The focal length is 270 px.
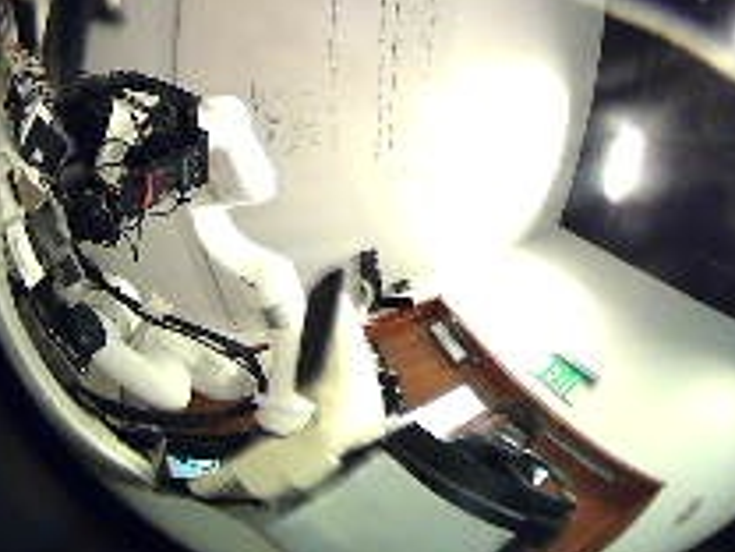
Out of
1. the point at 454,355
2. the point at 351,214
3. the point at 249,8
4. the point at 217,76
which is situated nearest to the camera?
the point at 249,8

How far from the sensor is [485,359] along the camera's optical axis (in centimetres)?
158.8

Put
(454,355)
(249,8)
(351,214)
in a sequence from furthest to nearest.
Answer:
(454,355) → (351,214) → (249,8)

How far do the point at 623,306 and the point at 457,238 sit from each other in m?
1.361

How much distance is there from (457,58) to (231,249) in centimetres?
129.6

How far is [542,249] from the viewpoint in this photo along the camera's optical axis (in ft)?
7.234

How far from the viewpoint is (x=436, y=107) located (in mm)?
1127

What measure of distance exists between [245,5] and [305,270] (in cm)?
130.8

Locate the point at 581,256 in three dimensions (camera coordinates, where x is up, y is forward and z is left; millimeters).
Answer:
(-26, 2028, -1854)

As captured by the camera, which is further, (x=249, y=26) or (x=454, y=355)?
(x=454, y=355)

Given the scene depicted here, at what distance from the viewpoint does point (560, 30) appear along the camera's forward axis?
2.985 ft

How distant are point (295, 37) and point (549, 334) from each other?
7.002ft

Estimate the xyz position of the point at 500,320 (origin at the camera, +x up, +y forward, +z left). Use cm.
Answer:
(-35.4, 177.4, -83.7)

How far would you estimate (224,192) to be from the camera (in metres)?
0.333

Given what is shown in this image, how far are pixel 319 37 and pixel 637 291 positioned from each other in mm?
2694

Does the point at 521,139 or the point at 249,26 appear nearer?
the point at 249,26

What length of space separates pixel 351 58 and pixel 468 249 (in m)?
1.568

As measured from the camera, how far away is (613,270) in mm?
1808

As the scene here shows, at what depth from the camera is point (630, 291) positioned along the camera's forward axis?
1593 millimetres

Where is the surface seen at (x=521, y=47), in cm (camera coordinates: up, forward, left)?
(123.1, 96.3, -87.4)

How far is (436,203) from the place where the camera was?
1570 millimetres

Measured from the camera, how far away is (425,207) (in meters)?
1.559

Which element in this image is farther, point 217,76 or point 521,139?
point 521,139
